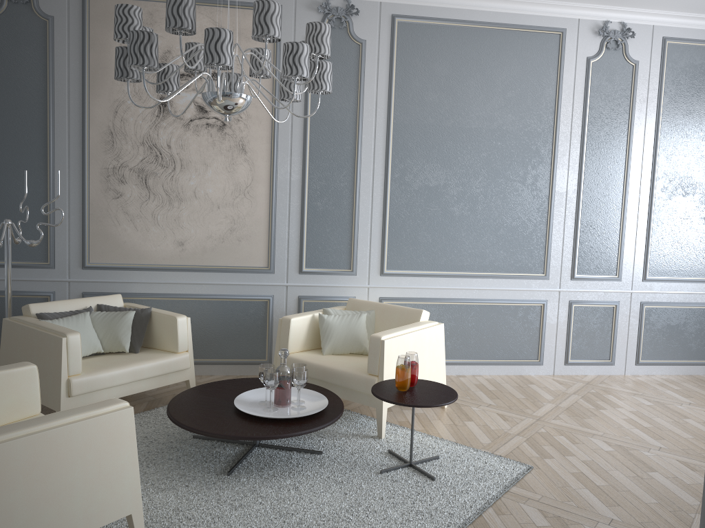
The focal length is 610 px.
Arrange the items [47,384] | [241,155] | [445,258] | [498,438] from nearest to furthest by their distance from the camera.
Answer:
1. [47,384]
2. [498,438]
3. [241,155]
4. [445,258]

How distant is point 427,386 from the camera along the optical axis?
9.88 ft

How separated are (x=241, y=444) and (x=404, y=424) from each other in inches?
37.8

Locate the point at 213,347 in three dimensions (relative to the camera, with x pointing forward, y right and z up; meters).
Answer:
(4.32, -0.99, -0.67)

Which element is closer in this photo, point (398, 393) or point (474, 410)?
point (398, 393)

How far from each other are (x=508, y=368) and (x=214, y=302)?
2.24m

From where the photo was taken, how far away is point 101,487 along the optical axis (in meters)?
2.04

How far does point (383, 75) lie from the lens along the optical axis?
4.30 meters

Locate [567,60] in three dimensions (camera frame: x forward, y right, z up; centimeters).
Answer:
(447, 157, 141)

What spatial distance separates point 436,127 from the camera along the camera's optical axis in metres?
4.38

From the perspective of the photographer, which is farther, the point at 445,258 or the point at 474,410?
the point at 445,258

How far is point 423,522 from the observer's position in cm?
245

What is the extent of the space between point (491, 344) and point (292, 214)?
1784 mm

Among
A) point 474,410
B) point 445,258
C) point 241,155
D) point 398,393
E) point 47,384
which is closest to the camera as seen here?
point 398,393

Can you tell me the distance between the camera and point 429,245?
4456 millimetres

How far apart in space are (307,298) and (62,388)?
5.78ft

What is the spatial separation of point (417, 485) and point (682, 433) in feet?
5.97

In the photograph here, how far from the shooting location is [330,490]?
2.68 metres

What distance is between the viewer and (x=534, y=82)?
445cm

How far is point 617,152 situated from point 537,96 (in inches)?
29.8

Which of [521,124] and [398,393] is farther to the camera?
[521,124]

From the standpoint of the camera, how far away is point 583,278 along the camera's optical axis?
463 centimetres

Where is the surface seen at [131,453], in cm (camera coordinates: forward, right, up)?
(212, -77, -70)
